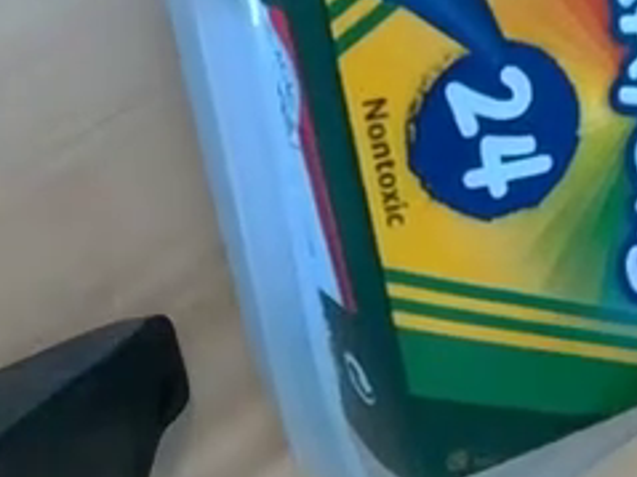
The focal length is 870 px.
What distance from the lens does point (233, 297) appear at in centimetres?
11.1

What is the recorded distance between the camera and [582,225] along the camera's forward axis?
83 mm

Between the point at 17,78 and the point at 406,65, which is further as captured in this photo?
the point at 17,78

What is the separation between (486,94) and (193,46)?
41 mm

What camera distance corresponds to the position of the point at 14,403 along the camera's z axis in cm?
8.1

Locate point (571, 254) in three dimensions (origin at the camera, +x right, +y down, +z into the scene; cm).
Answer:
(2.5, 0.2, 8.3)

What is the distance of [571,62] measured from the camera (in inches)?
3.03

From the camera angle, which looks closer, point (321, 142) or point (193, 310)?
point (321, 142)

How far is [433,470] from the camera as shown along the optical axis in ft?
0.30

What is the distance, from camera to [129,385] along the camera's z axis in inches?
3.78

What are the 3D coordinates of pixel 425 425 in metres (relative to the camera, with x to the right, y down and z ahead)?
(0.011, 0.019, 0.089)

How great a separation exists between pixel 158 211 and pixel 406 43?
0.04m

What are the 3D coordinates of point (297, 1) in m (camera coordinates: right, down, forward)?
(-0.002, -0.021, 0.078)

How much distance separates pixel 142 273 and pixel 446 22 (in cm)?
5.0

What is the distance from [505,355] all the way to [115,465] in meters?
0.04

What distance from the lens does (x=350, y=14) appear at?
76mm

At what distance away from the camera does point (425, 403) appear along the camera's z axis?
3.46 inches

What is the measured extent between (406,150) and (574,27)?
0.02 meters

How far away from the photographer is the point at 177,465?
111 millimetres

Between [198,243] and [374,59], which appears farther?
[198,243]
